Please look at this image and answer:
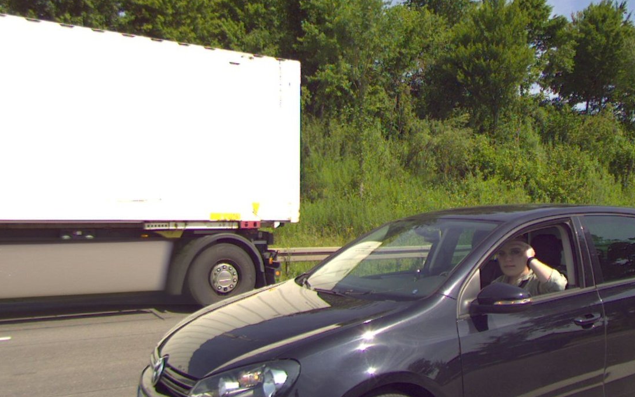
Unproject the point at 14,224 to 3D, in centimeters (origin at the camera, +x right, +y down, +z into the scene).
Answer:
(-432, 36, 857)

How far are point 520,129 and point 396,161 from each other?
1041 cm

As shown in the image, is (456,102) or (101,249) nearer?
(101,249)

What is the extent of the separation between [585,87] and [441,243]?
145 feet

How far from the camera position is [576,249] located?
10.7ft

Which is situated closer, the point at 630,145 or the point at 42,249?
the point at 42,249

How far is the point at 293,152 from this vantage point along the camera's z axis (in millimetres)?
9726

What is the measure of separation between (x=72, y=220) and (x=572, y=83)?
1578 inches

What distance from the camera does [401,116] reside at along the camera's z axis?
27.7 m

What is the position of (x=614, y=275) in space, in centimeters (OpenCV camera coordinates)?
(181, 45, 337)

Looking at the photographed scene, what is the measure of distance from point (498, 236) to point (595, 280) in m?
0.74

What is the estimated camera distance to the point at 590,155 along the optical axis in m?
35.3

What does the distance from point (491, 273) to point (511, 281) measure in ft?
1.54

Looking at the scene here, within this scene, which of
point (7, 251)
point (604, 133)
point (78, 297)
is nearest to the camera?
point (7, 251)

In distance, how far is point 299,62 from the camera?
982cm

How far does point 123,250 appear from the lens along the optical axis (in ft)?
28.7

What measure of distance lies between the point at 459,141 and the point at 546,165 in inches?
232

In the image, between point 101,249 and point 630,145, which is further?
point 630,145

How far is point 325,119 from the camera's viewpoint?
32.8ft

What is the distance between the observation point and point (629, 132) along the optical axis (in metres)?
42.1

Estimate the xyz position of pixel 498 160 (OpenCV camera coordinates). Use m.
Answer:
(9.37, -1.88, 28.89)

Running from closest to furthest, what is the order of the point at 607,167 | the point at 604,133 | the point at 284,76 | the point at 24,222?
the point at 24,222
the point at 284,76
the point at 607,167
the point at 604,133

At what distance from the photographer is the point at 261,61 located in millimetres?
9506
